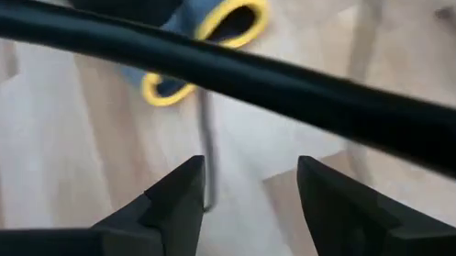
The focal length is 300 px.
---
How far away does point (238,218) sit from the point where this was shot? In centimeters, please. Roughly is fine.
15 centimeters.
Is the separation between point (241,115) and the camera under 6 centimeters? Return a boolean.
False
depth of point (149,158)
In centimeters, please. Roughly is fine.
17 centimeters.
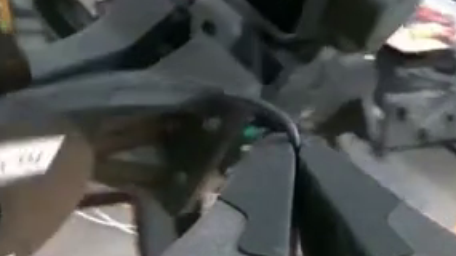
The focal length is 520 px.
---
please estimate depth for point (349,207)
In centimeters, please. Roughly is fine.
7 centimeters.
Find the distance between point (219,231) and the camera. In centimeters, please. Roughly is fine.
7 centimeters.
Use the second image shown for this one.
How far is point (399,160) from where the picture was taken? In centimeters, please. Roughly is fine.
293 centimeters.
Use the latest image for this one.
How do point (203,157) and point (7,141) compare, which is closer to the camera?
Point (7,141).
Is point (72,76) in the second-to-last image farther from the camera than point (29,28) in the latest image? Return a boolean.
False
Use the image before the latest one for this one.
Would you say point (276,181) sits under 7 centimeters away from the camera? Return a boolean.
False
